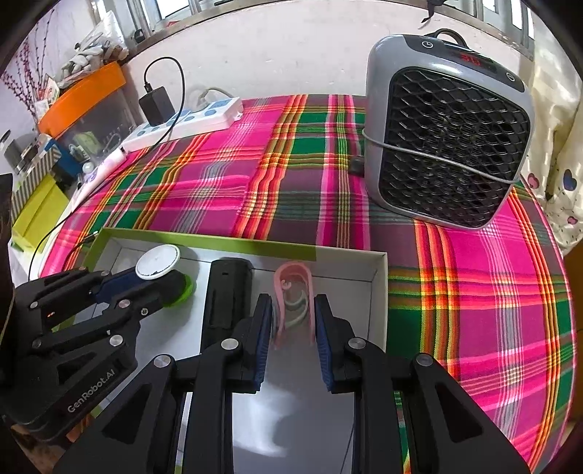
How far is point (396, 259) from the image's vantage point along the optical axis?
142 mm

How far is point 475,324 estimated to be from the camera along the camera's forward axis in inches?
4.14

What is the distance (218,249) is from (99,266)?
0.463 ft

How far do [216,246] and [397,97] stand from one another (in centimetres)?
13.7

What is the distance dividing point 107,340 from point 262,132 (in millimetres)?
273

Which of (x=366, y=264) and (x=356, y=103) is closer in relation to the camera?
(x=366, y=264)

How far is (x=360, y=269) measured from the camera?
123 mm

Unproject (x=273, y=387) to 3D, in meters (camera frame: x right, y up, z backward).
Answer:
(-0.009, -0.081, -0.109)

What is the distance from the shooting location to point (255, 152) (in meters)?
0.24

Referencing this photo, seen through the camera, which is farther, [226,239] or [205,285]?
[205,285]

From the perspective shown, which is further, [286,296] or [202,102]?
[202,102]

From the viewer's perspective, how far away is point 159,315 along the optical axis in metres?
0.14

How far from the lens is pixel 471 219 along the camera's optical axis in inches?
4.75

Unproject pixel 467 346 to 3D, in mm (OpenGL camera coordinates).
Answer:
(114, -65, -99)

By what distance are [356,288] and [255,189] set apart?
12.5 cm

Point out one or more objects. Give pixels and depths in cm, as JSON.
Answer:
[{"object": "white power strip", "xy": [186, 122], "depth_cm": 28.2}, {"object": "pink curved clip", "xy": [293, 288], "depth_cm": 12.6}, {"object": "grey fan heater", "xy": [446, 131], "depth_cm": 8.9}, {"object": "shallow green-edged box", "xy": [204, 239], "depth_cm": 13.2}]

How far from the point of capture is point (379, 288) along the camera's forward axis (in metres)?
0.10

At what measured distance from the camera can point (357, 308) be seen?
127 millimetres
